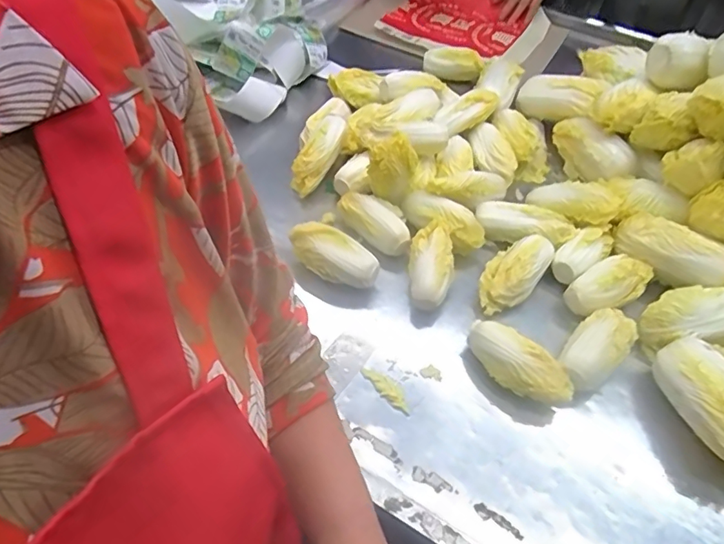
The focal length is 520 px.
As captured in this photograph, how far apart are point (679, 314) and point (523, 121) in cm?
36.6

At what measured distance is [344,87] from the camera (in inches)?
32.11

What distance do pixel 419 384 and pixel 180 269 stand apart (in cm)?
36.9

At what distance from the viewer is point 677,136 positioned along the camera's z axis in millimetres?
651

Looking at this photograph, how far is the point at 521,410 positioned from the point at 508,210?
10.31 inches

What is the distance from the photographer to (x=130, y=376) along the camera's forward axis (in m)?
0.19

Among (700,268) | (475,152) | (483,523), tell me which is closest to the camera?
(483,523)

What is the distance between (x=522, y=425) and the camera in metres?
0.52

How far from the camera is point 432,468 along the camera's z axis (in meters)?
0.49

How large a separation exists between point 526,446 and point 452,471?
0.08 m

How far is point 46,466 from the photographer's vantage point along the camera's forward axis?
0.18 metres

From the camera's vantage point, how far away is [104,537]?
0.605 feet

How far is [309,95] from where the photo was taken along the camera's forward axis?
931 millimetres

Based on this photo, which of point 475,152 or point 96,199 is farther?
point 475,152

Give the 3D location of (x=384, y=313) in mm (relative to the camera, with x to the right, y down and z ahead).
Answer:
(26, 49, 604)

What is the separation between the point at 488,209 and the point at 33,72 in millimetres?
578

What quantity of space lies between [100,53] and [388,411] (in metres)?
0.42

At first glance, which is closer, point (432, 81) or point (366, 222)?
point (366, 222)

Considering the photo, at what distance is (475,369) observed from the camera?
559 millimetres

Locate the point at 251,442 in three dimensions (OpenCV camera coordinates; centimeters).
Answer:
(-5.3, 8.2, 24.6)

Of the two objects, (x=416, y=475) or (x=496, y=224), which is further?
(x=496, y=224)

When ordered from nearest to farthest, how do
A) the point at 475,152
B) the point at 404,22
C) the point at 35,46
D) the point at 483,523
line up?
the point at 35,46
the point at 483,523
the point at 475,152
the point at 404,22

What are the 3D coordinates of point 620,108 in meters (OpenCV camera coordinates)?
(0.352, -0.222, 0.702)
